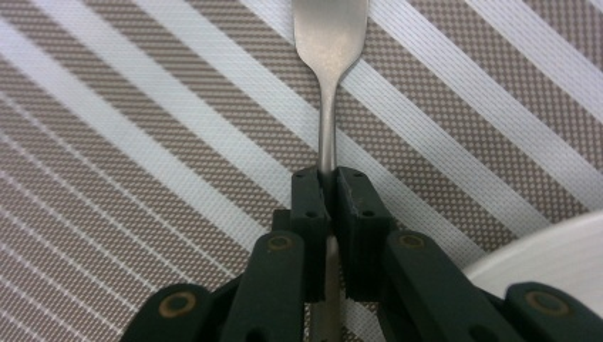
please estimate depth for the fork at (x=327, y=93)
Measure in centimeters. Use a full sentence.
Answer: The z-distance from the camera to the fork at (x=327, y=93) is 10.3 cm.
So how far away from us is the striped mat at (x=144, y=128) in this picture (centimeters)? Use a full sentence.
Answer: The distance between the lens and the striped mat at (x=144, y=128) is 11.2 cm.
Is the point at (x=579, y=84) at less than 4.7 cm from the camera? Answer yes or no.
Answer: no
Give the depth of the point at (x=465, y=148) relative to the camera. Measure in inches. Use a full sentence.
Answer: The z-distance from the camera to the point at (x=465, y=148) is 4.2 in.
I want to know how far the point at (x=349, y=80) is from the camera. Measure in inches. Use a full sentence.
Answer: From the viewpoint of this photo, the point at (x=349, y=80) is 4.1 in away.
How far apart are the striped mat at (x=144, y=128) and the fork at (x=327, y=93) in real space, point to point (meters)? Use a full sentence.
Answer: A string stretched from the striped mat at (x=144, y=128) to the fork at (x=327, y=93) would measure 0.067 m.
